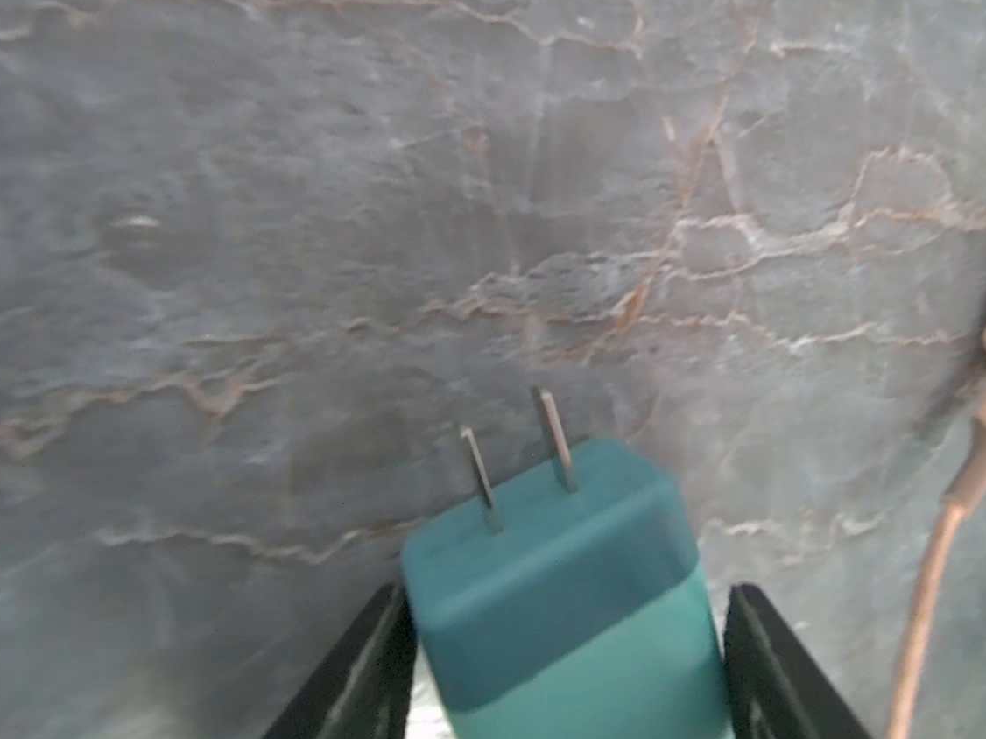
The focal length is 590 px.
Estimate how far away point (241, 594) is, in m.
0.089
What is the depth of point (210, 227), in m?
0.086
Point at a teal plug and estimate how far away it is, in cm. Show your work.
Position in the image: (556, 580)
Endpoints: (430, 666), (700, 571)
Apparent size = √((700 − 430)² + (666 − 571)²) = 286 px
Actual size ≈ 3.9 cm
Depth = focal length × actual size ÷ apparent size = 590 × 3.9 ÷ 286 = 8.0 cm
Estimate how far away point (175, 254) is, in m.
0.085
